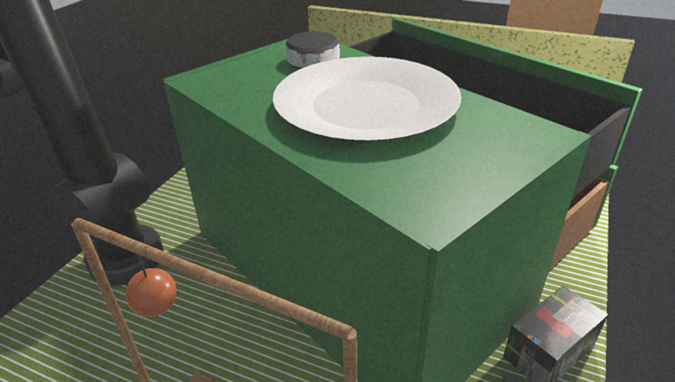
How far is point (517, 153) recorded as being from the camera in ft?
1.91

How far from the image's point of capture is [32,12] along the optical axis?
63.4 cm

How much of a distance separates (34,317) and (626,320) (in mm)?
1804

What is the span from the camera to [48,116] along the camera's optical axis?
698 millimetres

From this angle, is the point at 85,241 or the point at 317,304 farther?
the point at 317,304

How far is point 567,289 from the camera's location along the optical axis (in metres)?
0.73

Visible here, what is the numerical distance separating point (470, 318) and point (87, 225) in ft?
1.39

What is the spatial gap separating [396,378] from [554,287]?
0.36 m

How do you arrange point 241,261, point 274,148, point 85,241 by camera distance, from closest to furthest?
point 85,241 → point 274,148 → point 241,261

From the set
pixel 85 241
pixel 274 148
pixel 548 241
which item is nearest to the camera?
pixel 85 241

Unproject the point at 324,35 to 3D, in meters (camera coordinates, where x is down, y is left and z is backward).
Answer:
(-0.251, 0.021, -0.813)

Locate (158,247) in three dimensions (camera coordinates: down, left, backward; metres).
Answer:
(0.099, 0.312, -0.881)

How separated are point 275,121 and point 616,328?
1613 millimetres

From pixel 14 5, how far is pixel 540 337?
787 millimetres

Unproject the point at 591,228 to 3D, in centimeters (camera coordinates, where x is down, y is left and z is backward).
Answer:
(6.8, -45.7, -90.9)

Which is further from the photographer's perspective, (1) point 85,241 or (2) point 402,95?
(2) point 402,95

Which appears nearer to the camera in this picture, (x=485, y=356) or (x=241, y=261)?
(x=485, y=356)

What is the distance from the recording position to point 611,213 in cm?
224.4

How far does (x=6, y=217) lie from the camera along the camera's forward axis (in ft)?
7.65

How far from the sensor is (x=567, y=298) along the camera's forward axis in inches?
28.11

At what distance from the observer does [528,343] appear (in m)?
0.67

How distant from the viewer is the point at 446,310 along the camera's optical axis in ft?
1.74

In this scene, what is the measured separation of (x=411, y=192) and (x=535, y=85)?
1.478 ft
